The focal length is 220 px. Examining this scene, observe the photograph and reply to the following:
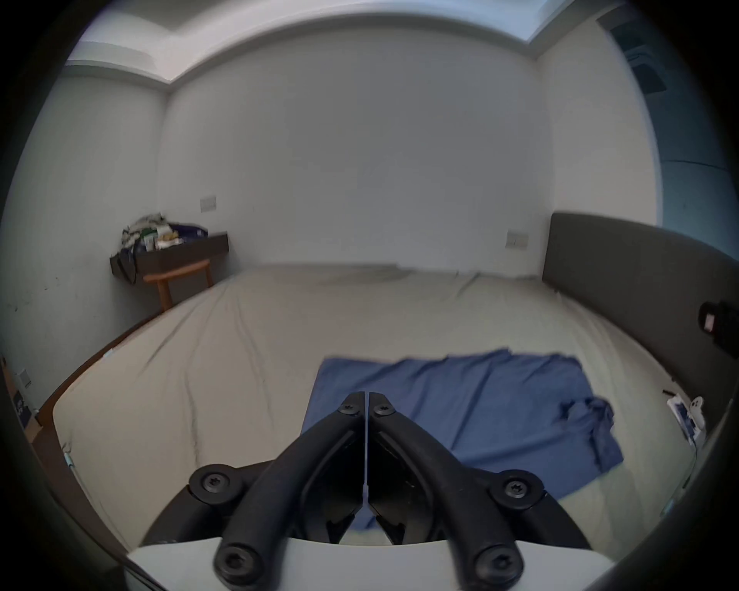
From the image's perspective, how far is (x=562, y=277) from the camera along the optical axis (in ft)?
3.265

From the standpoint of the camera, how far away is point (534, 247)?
3.901ft

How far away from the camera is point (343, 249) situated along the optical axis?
1321 mm

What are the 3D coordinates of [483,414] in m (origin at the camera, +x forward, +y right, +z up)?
(0.335, 0.212, -0.220)

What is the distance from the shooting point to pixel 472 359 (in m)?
0.494

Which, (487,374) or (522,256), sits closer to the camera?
(487,374)

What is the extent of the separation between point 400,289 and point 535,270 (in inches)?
41.79

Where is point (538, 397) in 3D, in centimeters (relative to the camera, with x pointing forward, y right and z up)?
(35.0, 36.5, -21.9)

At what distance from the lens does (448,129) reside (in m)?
1.003

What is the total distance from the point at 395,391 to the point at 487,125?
1.528 meters

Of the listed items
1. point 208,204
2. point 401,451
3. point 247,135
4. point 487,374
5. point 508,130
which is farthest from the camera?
point 208,204

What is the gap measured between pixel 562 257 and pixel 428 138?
108.6 centimetres

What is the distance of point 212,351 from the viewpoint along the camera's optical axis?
475 mm

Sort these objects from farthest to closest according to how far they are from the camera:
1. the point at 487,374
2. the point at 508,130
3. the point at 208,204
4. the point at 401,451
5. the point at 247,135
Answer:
1. the point at 208,204
2. the point at 247,135
3. the point at 508,130
4. the point at 487,374
5. the point at 401,451

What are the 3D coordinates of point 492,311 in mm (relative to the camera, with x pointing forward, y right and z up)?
(761, 472, -58)

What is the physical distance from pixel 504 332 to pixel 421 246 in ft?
2.597

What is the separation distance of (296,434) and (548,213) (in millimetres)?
1736

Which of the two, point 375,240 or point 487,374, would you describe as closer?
point 487,374

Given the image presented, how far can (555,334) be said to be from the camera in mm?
585

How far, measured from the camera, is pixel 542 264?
1.218 metres

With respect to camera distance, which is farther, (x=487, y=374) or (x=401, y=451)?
(x=487, y=374)

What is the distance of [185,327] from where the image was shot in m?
0.570

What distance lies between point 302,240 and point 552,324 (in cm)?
139.5
